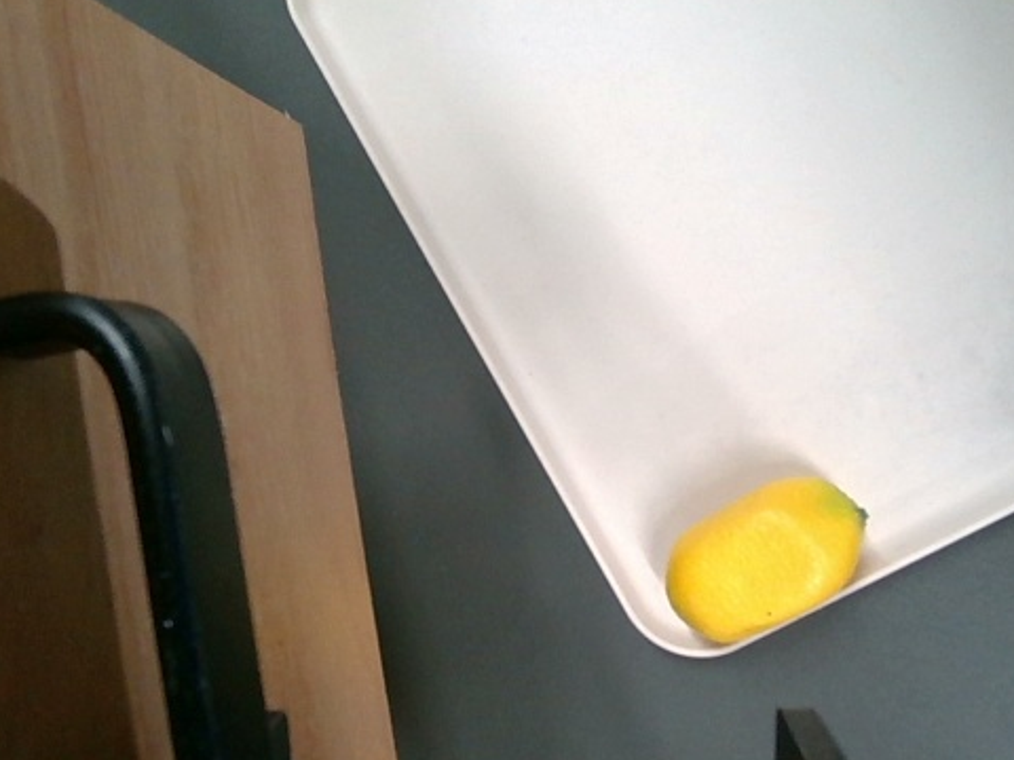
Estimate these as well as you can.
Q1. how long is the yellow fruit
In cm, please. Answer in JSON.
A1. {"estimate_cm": 8.1}

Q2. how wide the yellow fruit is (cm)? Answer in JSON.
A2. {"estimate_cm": 4.7}

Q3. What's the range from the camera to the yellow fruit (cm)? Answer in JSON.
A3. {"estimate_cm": 30.6}

